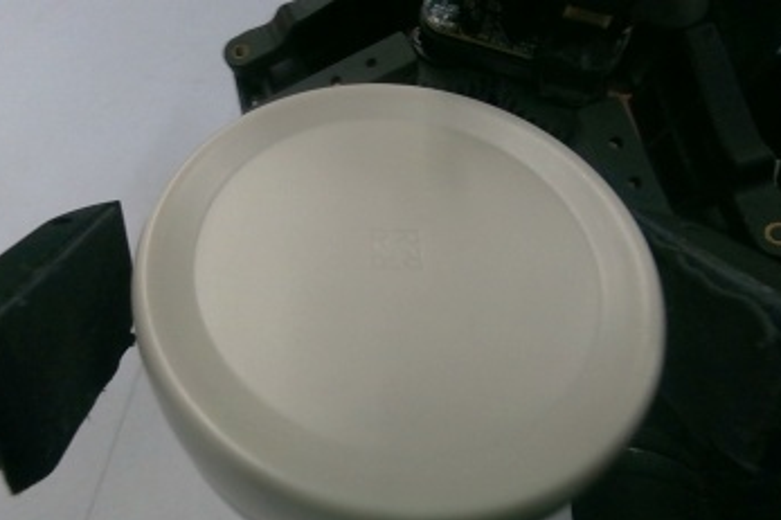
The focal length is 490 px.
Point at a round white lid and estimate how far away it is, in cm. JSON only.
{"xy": [399, 298], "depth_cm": 7.7}
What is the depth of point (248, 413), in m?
0.063
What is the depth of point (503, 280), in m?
0.077
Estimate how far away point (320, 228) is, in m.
0.084
